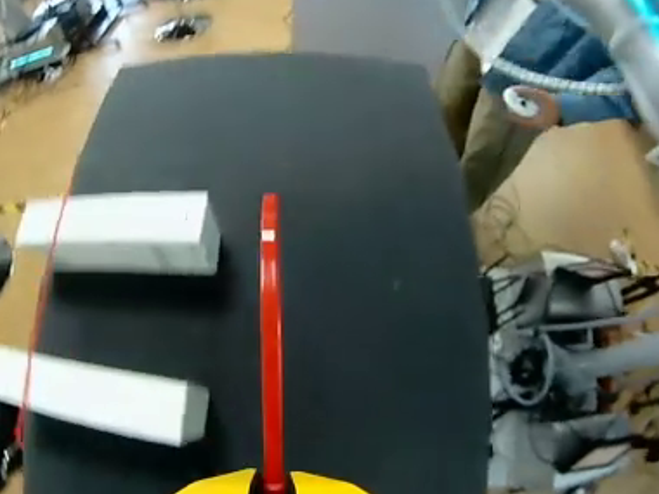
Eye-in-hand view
Could you figure out which of the surface at (141, 108) and the surface at (162, 484) is farther away?
surface at (141, 108)
Could you figure out which of the surface at (514, 491) and the surface at (337, 302) is farther away?
surface at (514, 491)
What's the camera depth reading for the surface at (39, 479)? (in cm)
31.9
